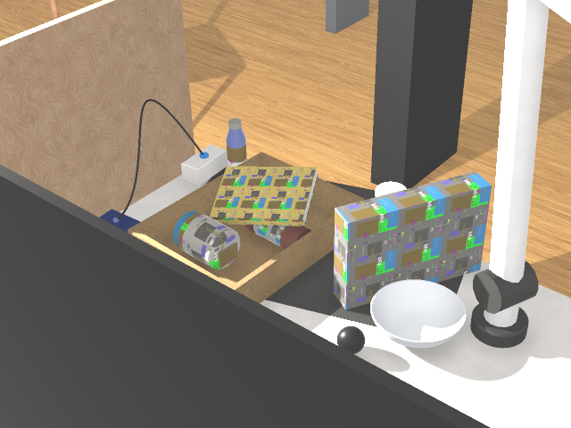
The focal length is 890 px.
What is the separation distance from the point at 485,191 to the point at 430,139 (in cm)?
182.5

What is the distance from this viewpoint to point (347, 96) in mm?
4155

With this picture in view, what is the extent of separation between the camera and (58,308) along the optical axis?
4.839 ft

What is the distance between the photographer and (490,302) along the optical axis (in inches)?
62.00

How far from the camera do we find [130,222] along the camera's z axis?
1898mm

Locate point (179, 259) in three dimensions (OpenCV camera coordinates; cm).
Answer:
(-20.5, 8.8, 172.6)

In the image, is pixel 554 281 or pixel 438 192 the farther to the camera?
pixel 554 281

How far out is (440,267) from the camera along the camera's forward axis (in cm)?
174.8

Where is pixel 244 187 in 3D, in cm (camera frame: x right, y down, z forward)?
(-8.8, -5.6, 187.6)

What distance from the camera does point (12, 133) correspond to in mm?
1830

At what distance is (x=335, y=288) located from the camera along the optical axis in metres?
1.733

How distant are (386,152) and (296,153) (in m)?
0.473

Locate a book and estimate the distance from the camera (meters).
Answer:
[265, 195], 1.846 meters

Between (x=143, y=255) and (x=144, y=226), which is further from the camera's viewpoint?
(x=144, y=226)

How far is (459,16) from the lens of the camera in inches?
130.02

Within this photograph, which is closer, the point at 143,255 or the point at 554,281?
the point at 143,255

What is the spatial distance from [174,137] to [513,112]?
1.050 m

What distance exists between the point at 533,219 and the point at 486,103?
0.917m

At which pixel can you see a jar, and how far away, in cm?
(206, 240), 176.7 cm
